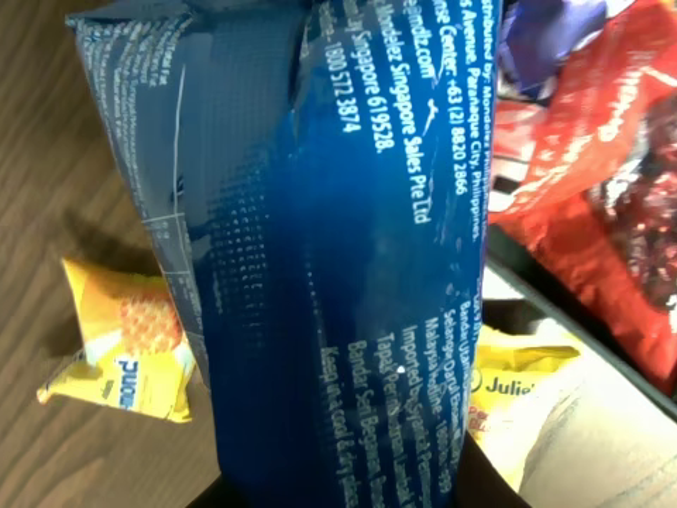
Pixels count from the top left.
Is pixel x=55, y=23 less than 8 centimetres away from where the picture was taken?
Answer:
No.
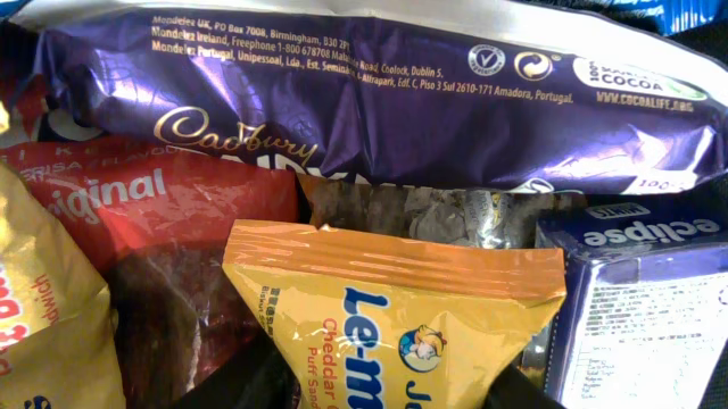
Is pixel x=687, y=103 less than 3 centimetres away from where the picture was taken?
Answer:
No.
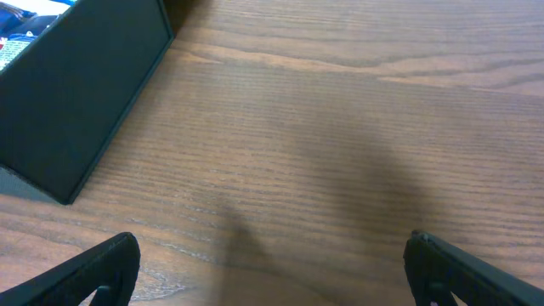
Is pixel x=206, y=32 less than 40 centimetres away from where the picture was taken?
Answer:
Yes.
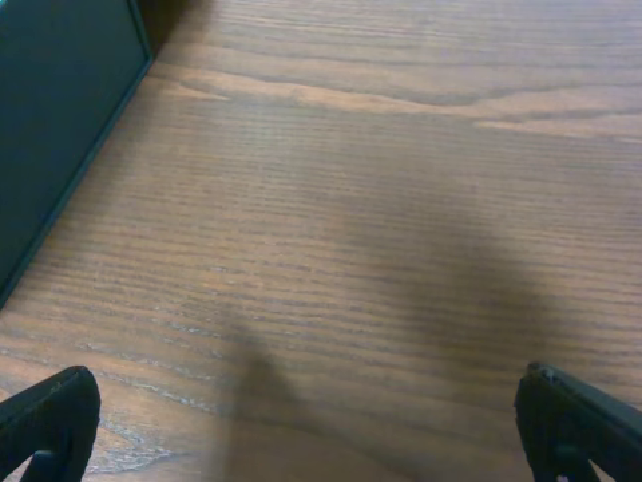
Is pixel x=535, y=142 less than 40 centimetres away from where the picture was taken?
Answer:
Yes.
